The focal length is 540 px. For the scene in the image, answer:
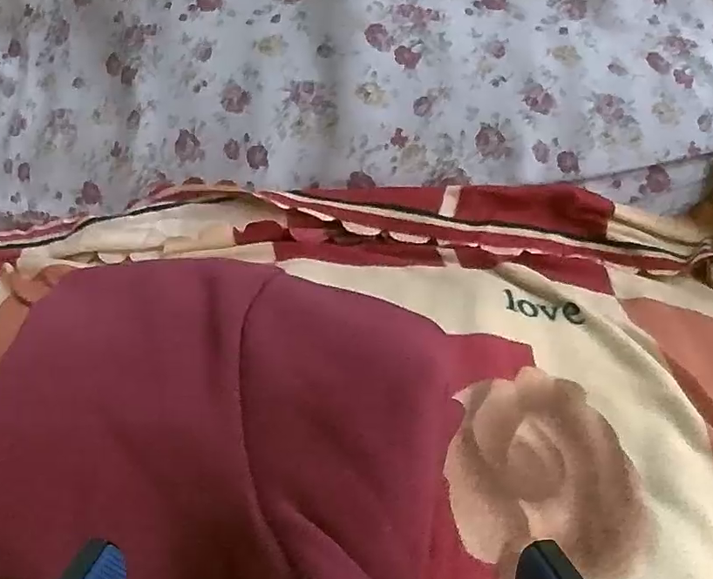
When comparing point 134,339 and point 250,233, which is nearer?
point 134,339

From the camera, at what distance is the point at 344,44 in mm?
434

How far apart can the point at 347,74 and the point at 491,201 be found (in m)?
0.16

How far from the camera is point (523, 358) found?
28.9 centimetres

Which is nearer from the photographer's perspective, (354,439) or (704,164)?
(354,439)

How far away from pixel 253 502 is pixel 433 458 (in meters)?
0.05

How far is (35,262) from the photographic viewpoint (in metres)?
0.44

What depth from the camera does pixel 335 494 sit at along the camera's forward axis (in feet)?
0.45

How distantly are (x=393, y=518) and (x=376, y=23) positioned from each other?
0.42 meters

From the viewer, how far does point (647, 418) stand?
9.58 inches

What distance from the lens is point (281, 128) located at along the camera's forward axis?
17.61 inches

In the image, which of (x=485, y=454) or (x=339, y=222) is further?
(x=339, y=222)

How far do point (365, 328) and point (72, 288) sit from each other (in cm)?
14.8

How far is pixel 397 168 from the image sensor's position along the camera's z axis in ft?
1.44

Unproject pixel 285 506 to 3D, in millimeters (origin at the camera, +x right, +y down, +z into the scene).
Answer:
(-19, 58, 135)

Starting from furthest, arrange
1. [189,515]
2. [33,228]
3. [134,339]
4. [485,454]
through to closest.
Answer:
1. [33,228]
2. [485,454]
3. [134,339]
4. [189,515]

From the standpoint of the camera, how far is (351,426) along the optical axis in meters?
0.15

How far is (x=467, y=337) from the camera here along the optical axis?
0.31 metres

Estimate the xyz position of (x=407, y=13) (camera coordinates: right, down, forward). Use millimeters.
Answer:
(48, -248, 433)

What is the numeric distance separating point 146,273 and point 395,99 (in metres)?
0.28

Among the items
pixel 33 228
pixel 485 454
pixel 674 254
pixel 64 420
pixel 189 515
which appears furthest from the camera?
pixel 33 228

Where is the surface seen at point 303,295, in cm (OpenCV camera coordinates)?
(-2.1, 0.2, 21.9)

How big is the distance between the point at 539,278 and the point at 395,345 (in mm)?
211
